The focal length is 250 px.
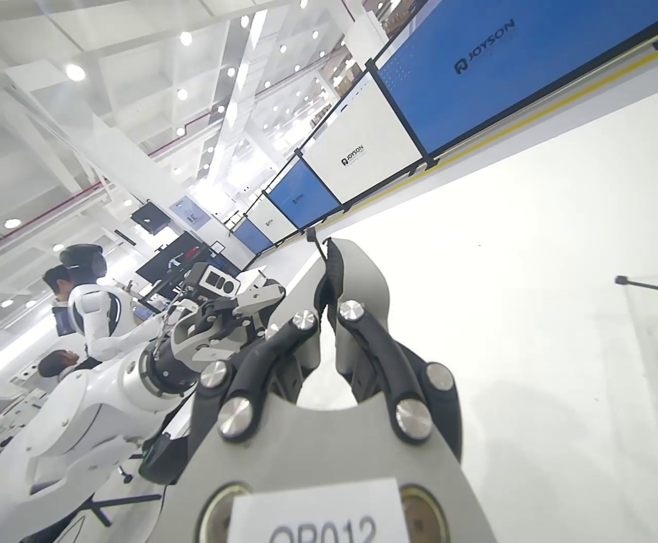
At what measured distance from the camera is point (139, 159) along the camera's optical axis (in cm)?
424.2

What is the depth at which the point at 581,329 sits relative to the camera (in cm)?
17.1

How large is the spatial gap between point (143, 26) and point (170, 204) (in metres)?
2.747

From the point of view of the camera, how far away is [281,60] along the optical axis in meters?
5.691

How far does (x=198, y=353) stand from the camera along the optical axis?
228mm

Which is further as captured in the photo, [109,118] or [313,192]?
[109,118]

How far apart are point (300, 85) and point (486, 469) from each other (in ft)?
25.923

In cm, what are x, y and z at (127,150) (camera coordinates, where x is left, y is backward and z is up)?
(374.1, -413.9, 200.3)

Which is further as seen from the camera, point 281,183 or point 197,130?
point 197,130

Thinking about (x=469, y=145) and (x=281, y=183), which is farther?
(x=281, y=183)

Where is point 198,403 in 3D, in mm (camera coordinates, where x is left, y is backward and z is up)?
(38, -65, -41)

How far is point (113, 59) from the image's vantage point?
367.5 cm

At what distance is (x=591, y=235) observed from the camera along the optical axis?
21.4cm

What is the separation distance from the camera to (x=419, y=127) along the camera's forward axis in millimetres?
2173

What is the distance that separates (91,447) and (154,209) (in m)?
5.603

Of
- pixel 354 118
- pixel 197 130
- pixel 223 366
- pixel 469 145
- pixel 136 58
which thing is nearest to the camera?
pixel 223 366

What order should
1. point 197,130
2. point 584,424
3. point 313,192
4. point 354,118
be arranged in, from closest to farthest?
point 584,424 → point 354,118 → point 313,192 → point 197,130

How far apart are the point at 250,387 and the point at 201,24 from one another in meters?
6.151

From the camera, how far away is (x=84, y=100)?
3488 millimetres

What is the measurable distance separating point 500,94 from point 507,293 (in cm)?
224.3

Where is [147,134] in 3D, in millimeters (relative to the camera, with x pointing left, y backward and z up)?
(4008, -4909, 2716)

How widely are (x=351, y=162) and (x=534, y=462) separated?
9.683ft

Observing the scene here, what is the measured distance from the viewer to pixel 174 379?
0.776 feet
